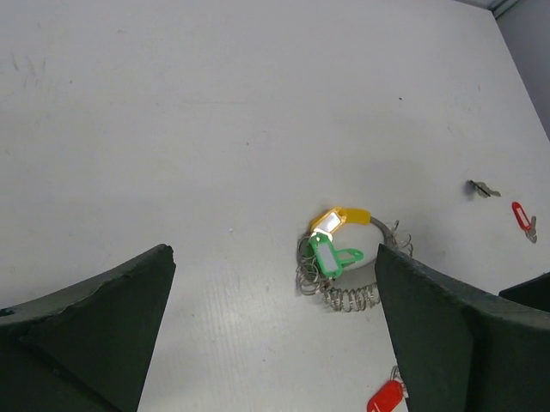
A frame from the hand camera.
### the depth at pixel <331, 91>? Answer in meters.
~0.436 m

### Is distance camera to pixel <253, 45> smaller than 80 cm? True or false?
true

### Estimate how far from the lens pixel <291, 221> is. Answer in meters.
~0.353 m

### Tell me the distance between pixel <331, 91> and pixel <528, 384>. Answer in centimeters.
~41.9 cm

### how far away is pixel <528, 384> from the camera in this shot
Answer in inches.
~2.4 in

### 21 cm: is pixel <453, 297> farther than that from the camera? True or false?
false

